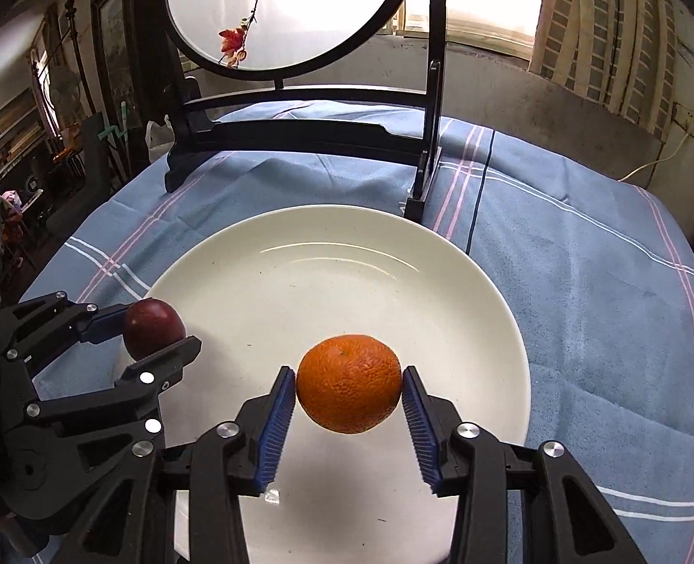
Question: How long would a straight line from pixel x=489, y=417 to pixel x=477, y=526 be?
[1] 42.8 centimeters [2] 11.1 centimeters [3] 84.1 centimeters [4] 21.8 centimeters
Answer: 2

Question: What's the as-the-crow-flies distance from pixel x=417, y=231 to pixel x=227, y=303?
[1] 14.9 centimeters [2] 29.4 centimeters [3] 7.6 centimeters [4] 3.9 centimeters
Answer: 1

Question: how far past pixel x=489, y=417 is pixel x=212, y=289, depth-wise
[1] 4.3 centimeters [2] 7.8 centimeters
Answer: 2

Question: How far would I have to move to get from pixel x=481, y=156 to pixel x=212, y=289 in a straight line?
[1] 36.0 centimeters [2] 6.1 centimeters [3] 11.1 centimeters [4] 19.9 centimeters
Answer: 1

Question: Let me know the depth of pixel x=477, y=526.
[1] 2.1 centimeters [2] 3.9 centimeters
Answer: 2

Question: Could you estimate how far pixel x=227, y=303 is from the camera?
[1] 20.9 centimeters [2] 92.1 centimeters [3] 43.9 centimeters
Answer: 1

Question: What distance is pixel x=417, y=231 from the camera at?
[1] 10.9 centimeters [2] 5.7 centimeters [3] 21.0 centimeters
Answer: 3

